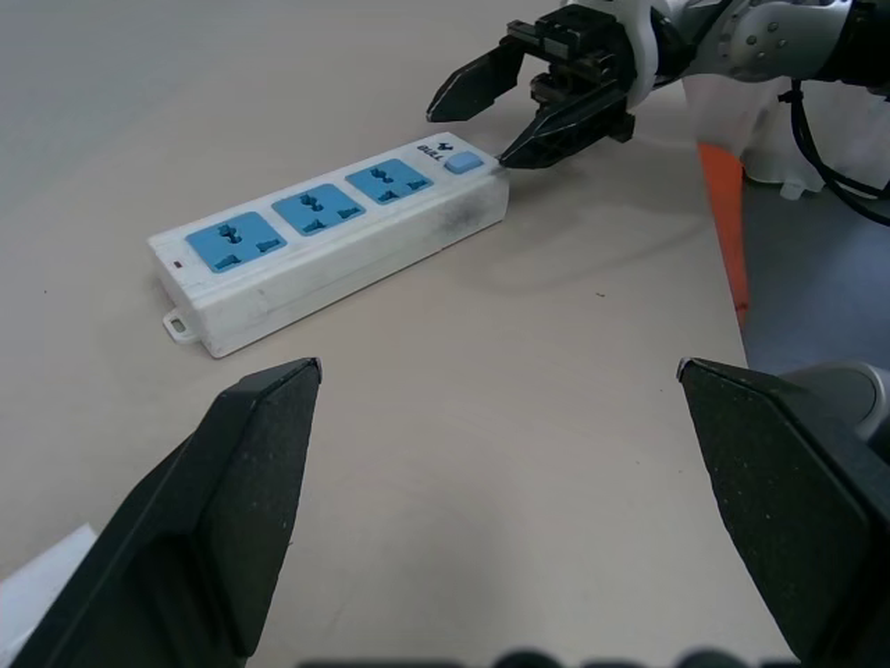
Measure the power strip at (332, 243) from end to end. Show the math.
Real span: about 17.2 cm
Endpoints: (173, 301), (507, 180)
Span in the image = sqrt((507 - 173)^2 + (301 - 180)^2) = 355 px
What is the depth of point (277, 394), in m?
0.081
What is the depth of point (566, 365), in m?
0.242
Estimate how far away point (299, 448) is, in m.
0.091
